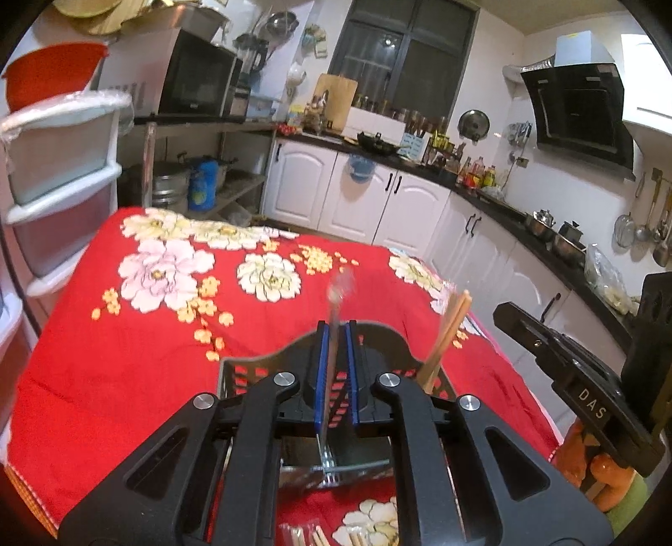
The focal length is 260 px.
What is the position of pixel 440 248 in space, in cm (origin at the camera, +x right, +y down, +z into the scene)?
(71.6, -13.0, 166.6)

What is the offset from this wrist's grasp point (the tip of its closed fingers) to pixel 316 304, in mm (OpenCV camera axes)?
(-29, 21, 267)

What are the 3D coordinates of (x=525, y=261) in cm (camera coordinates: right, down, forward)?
(77.0, -2.5, 84.3)

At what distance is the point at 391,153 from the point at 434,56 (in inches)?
48.59

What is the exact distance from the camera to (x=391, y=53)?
169.8 centimetres

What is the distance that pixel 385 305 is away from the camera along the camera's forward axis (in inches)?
17.56

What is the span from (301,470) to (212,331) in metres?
0.230

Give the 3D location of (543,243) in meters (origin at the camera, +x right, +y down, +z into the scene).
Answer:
(0.855, -0.101, 0.806)

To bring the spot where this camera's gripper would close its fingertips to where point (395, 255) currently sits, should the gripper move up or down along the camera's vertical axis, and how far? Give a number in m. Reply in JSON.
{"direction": "up", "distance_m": 0.064}

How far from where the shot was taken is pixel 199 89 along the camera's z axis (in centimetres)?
58.3

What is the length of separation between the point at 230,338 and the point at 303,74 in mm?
1994

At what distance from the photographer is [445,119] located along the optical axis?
1863mm

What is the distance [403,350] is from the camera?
18.0cm

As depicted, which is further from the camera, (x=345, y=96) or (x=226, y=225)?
(x=345, y=96)

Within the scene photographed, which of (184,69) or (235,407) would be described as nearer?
(235,407)

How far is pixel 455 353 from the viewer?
1.250ft

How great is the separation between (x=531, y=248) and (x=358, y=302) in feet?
2.745

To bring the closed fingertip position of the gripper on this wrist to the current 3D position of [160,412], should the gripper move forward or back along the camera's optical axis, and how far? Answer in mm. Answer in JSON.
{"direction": "forward", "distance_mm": 55}

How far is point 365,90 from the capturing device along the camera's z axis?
1.891 metres

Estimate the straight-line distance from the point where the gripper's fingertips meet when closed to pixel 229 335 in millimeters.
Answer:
223

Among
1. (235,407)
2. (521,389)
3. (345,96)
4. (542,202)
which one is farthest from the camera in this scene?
(345,96)

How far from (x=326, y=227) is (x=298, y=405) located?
1804mm

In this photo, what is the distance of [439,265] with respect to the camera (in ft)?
5.409

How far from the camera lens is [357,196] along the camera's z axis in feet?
5.566

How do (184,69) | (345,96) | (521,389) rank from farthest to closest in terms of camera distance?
1. (345,96)
2. (184,69)
3. (521,389)

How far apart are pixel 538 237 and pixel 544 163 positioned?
0.976 m
